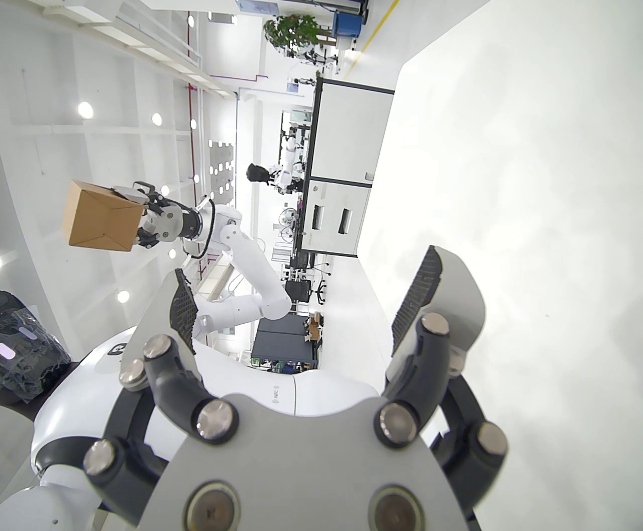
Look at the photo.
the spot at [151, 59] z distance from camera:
177.1 in
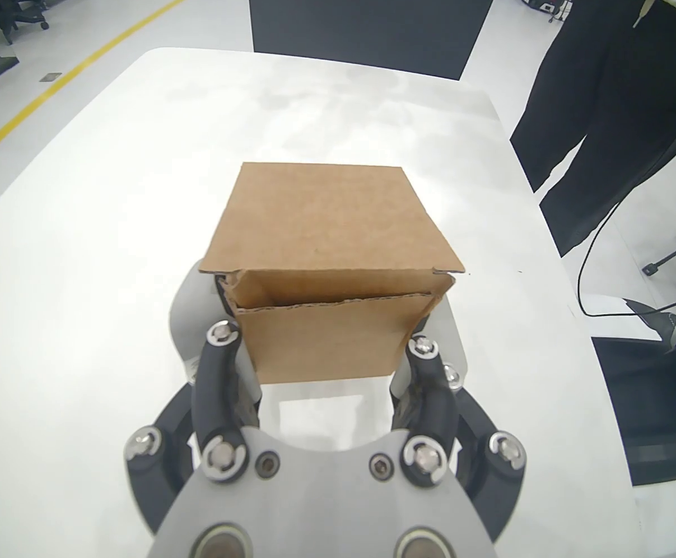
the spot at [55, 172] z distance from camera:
10.3 in
